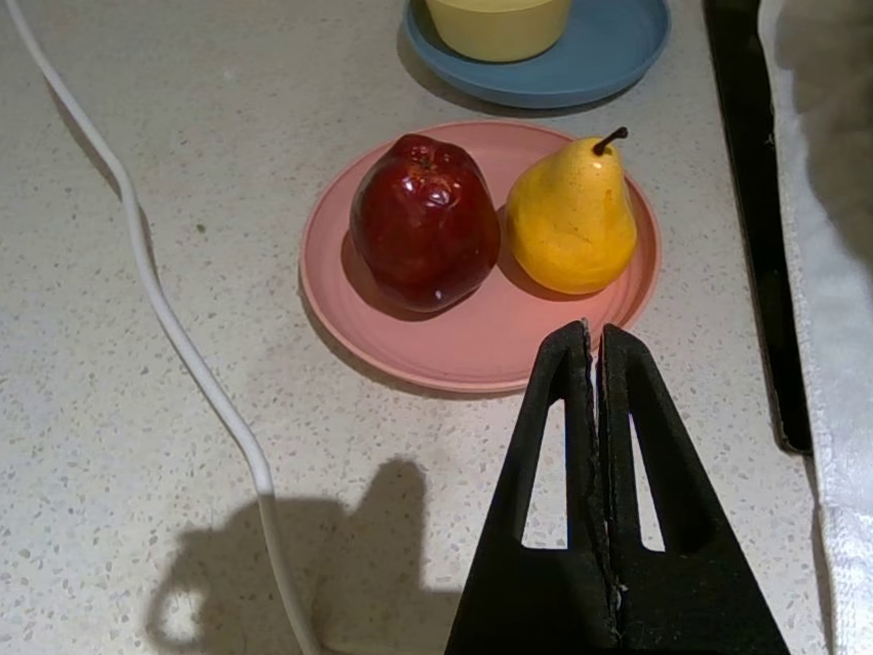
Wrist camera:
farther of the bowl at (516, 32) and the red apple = The bowl
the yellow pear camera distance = 333 millimetres
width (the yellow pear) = 64 millimetres
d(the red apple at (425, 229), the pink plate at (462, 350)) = 71 millimetres
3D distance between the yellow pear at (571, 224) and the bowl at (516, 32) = 217 millimetres
